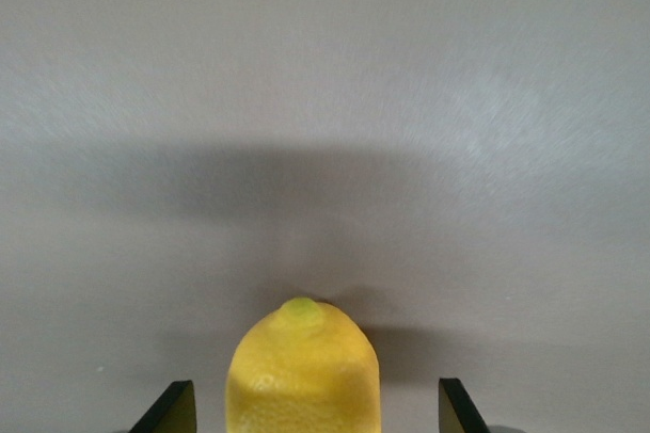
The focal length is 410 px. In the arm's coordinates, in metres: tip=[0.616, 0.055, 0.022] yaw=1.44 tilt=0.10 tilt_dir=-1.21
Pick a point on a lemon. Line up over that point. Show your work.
Lemon: at (302, 389)
Going straight down, the gripper lands at: (317, 386)
Error right in the picture: about -0.001 m
Error up in the picture: about 0.011 m
Picture right, in the arm's axes = (cos(yaw), sin(yaw)) = (cos(1.44), sin(1.44)) = (0.130, 0.991)
Picture up, in the arm's axes = (-sin(yaw), cos(yaw)) = (-0.991, 0.130)
Move = error right * picture right + error up * picture up = -0.001 * (0.130, 0.991) + 0.011 * (-0.991, 0.130) = (-0.011, 0.000) m
Target = tip + move = (0.616, 0.055) + (-0.011, 0.000) = (0.605, 0.055) m
Length of the move = sqrt((-0.011)^2 + 0.000^2) = 0.011 m
Lined up to begin with (within 0.02 m)? 0.011 < 0.02, so yes
